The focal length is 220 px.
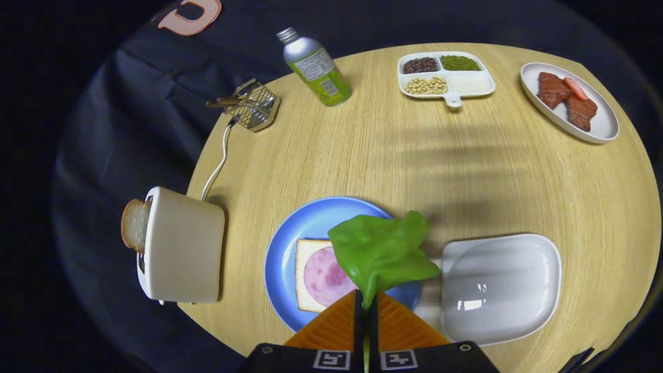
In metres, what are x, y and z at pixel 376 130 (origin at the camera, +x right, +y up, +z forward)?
(0.065, 0.098, 0.312)

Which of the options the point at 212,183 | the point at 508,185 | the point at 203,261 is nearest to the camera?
the point at 508,185

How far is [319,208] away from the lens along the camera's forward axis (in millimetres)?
269

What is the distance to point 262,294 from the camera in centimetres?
29.4

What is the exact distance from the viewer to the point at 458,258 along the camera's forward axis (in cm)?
18.4

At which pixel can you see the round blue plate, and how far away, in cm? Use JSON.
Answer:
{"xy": [288, 250], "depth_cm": 27.9}

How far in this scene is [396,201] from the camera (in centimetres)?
25.1

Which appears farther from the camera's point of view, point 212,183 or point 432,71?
point 212,183

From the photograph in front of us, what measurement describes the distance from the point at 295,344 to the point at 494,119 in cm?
34.5

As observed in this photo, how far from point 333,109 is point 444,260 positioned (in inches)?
13.19

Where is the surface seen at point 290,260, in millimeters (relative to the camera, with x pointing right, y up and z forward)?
(-59, -113, 275)

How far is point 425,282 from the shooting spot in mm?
197

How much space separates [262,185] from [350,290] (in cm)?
26.4

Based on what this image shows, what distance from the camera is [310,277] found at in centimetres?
23.7

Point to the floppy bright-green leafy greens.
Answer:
(381, 253)

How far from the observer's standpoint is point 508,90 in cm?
22.8

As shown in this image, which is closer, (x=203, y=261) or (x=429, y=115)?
(x=429, y=115)

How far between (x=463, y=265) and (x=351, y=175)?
0.640 feet

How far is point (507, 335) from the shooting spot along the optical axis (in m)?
0.115
